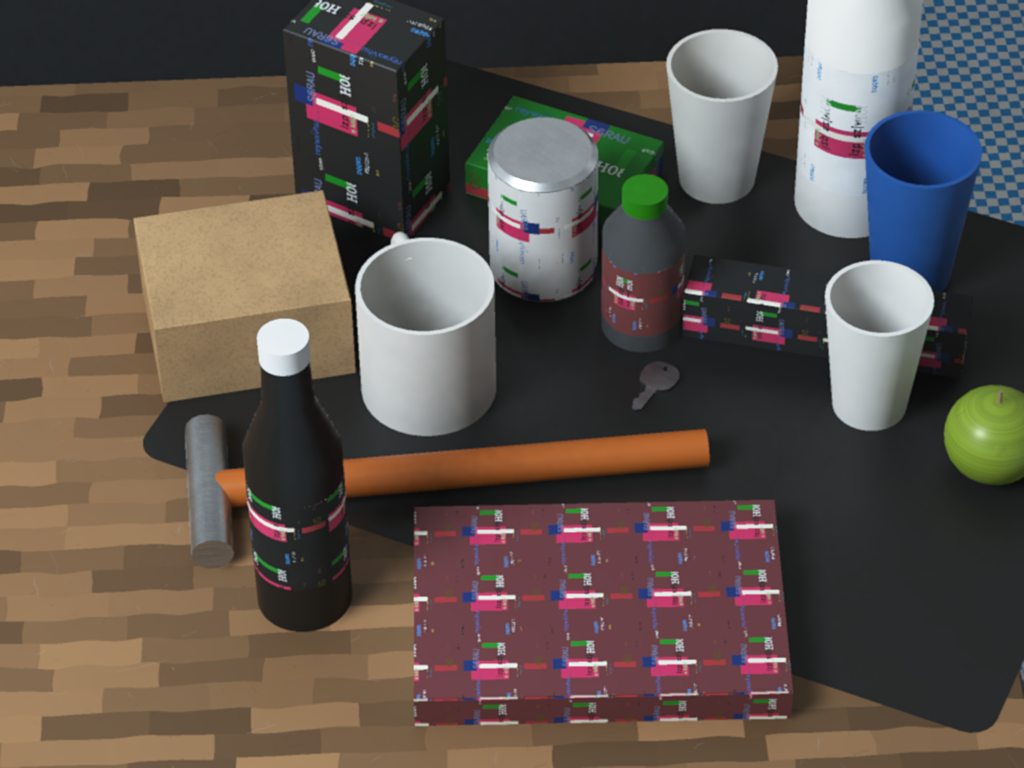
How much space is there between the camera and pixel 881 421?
2.188 meters

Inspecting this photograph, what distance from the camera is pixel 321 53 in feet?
7.339

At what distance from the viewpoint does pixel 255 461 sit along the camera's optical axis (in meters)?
1.985

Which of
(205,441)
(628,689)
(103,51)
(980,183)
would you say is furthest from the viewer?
(980,183)

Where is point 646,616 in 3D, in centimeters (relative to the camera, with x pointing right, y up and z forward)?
(8.3, -14.3, 205.4)

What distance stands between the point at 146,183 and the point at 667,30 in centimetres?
50.0

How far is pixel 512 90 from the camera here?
243.6cm

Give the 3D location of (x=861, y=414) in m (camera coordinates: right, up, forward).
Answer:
(0.229, -0.020, 2.183)

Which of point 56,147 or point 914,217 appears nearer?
point 914,217

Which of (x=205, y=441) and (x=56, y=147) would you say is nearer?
(x=205, y=441)

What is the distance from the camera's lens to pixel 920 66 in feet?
11.078

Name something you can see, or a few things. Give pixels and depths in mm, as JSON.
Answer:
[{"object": "key", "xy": [655, 382], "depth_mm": 2224}, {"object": "bottle", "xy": [643, 268], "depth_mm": 2192}]

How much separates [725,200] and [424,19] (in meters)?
0.260

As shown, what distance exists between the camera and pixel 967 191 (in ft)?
7.254

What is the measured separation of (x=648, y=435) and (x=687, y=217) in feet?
0.775

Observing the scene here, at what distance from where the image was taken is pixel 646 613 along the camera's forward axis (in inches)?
80.92

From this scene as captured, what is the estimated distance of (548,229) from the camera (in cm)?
222.8

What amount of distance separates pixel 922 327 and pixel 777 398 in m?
0.131
